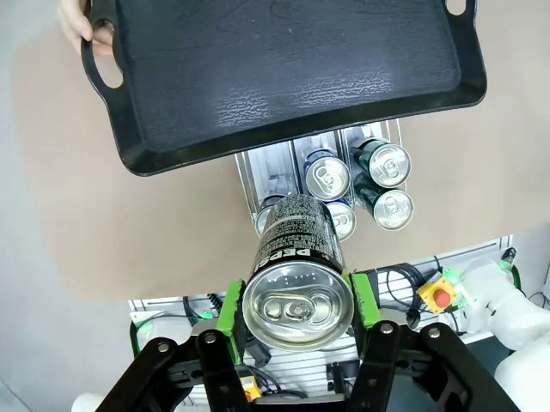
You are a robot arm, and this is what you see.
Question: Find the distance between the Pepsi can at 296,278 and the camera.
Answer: 127 mm.

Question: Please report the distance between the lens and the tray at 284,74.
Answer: 286 mm.

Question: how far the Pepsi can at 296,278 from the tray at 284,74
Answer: 227 mm.

